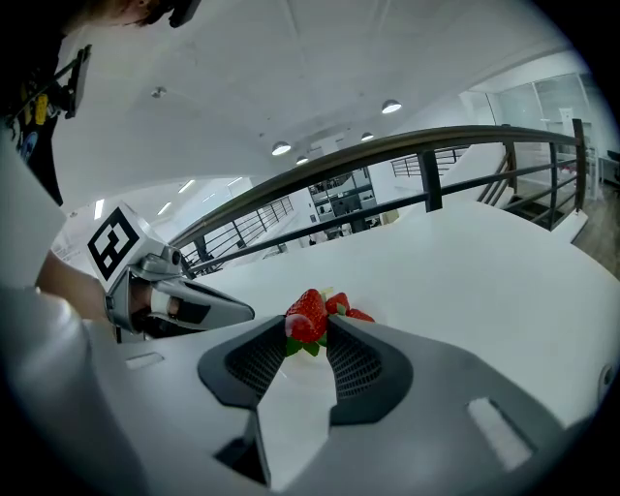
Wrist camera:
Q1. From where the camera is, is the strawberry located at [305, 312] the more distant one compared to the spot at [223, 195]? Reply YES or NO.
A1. NO.

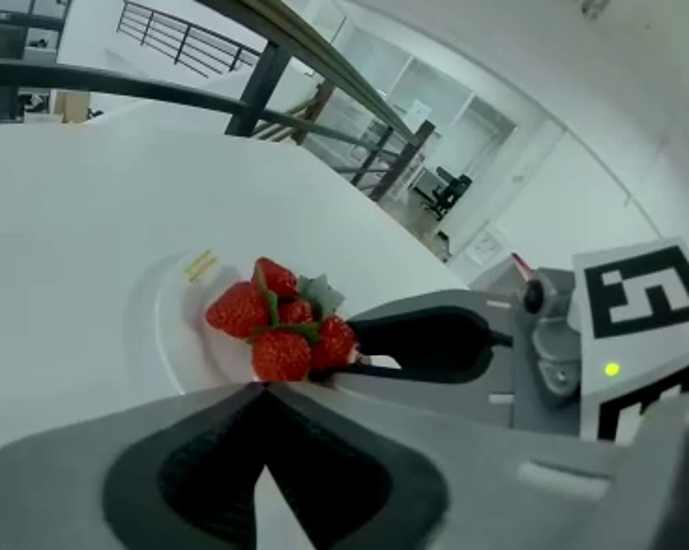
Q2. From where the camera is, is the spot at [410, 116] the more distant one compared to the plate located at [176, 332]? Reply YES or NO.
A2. YES.

